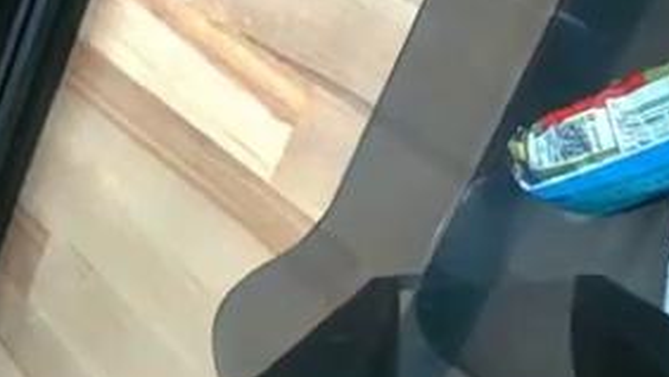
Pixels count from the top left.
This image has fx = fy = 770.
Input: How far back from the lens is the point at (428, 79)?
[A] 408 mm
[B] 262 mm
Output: [B] 262 mm
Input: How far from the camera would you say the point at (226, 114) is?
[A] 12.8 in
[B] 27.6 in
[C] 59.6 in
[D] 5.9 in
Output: [A] 12.8 in
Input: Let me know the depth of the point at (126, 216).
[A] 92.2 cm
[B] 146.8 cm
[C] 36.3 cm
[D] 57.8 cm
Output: [C] 36.3 cm
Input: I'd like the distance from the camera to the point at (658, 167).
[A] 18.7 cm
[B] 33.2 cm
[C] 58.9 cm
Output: [A] 18.7 cm
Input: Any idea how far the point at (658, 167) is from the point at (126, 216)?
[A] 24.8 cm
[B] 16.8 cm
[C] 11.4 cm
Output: [A] 24.8 cm
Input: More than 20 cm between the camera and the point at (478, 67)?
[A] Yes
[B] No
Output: [A] Yes
